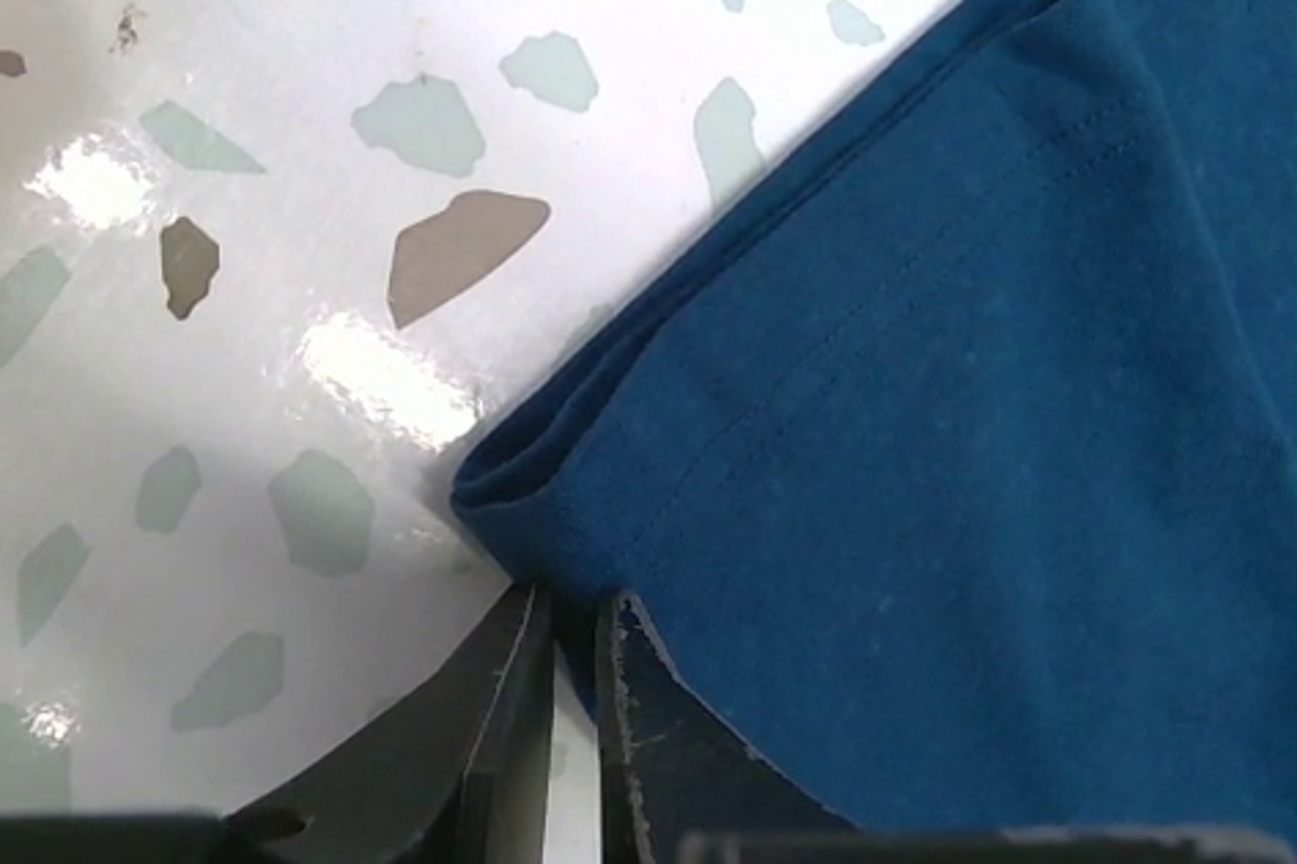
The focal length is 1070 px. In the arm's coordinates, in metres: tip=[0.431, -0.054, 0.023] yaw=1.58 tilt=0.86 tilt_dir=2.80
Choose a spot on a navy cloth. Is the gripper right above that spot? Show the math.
Navy cloth: at (1032, 470)
Where the gripper would land: (547, 601)
Error right in the picture ≈ 0.089 m
Error up in the picture ≈ 0.018 m
Picture right, in the arm's axes = (cos(yaw), sin(yaw)) = (cos(1.58), sin(1.58)) = (-0.009, 1.000)
Picture up, in the arm's axes = (-sin(yaw), cos(yaw)) = (-1.000, -0.009)
Move = error right × picture right + error up × picture up = 0.089 × (-0.009, 1.000) + 0.018 × (-1.000, -0.009) = (-0.019, 0.089) m
Target = tip + move = (0.431, -0.054) + (-0.019, 0.089) = (0.412, 0.035) m
Distance to move = √((-0.019)² + 0.089²) = 0.091 m
Lined up (within 0.02 m)? 0.091 ≥ 0.02, so no
